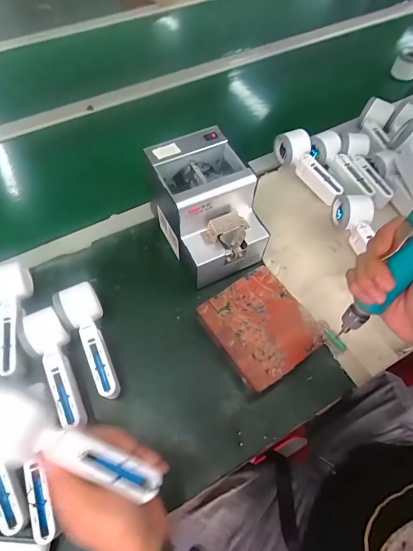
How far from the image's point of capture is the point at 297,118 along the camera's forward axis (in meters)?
1.378

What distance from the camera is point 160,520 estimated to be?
0.320 meters

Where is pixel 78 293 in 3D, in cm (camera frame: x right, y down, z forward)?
(-18.1, 2.6, 47.8)

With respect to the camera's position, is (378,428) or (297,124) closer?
(378,428)

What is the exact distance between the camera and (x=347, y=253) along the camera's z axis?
1.881 feet

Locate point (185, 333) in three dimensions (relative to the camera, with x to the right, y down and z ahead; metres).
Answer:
(-0.031, 0.087, 0.506)

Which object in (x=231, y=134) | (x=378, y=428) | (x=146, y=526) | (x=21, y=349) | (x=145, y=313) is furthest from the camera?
(x=231, y=134)

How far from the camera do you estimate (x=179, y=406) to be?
45.7 centimetres

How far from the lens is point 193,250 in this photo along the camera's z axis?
18.81 inches

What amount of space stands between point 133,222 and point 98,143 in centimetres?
66.7

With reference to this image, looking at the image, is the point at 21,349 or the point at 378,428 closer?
the point at 21,349

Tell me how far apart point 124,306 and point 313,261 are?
318 mm

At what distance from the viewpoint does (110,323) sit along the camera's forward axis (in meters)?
0.504

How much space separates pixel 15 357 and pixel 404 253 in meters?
0.469

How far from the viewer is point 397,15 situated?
976mm

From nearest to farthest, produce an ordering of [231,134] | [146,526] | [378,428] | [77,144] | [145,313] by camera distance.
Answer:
[146,526]
[145,313]
[378,428]
[77,144]
[231,134]

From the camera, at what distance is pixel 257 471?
1.849 ft

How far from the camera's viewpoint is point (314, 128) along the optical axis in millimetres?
1486

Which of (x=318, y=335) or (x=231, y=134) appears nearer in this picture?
(x=318, y=335)

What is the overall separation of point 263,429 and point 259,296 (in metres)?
0.177

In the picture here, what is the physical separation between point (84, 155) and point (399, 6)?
3.420 feet

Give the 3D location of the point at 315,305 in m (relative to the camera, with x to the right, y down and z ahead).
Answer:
(0.171, 0.046, 0.527)

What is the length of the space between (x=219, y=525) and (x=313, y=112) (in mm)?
1405
